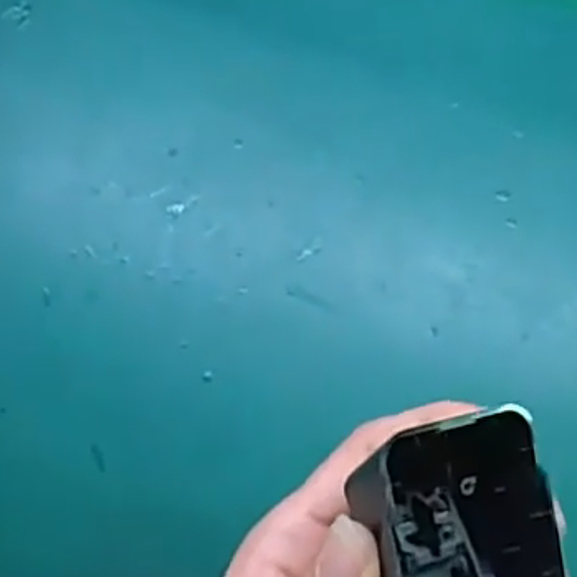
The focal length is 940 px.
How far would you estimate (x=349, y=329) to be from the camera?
359mm

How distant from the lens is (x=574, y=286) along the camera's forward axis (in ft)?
1.185

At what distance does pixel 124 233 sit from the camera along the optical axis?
0.378m

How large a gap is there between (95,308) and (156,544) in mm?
90

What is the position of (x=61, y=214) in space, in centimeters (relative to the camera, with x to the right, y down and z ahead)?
(-8.9, -3.0, 38.3)

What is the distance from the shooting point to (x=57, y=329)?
1.209ft

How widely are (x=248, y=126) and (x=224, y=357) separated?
0.318ft

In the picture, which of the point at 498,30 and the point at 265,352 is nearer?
the point at 265,352

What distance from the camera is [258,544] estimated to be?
263mm

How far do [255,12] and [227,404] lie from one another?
0.167 m

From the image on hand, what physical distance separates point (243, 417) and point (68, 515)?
68 mm

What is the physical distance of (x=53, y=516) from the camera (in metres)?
0.347

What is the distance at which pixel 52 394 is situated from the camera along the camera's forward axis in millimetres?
361

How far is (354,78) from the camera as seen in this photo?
391mm

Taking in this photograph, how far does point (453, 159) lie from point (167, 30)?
13.3 cm

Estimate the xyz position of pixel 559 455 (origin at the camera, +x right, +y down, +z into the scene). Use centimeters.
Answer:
(9.9, 6.1, 34.2)

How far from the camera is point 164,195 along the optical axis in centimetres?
38.0

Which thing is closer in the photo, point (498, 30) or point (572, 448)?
point (572, 448)

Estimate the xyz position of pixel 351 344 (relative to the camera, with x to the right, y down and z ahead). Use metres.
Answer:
(0.024, 0.021, 0.357)

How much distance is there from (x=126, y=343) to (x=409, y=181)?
126 millimetres
